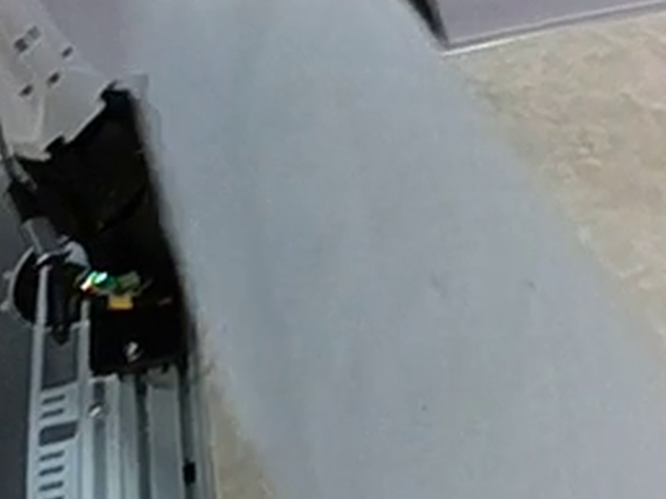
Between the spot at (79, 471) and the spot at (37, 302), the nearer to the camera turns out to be the spot at (79, 471).
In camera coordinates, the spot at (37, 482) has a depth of 0.551 m.
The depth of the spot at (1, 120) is 0.514 m.
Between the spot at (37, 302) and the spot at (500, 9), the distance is 0.470 m.
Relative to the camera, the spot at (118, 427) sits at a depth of 0.564 m.
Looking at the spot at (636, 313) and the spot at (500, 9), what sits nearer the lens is the spot at (636, 313).
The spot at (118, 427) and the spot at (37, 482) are 0.067 m apart.
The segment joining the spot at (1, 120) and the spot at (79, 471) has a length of 0.227 m.
